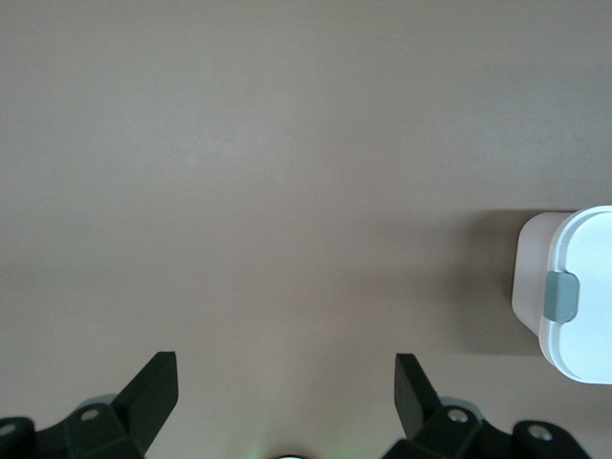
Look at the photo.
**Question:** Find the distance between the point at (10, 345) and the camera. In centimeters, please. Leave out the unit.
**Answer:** 68.8

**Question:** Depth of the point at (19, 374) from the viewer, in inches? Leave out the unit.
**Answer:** 27.4

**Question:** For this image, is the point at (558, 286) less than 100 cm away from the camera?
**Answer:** yes

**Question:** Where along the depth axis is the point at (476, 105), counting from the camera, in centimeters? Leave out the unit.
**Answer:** 60.1

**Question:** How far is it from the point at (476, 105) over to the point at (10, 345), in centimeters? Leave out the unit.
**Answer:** 93.5

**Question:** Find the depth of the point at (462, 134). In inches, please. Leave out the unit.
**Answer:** 24.0

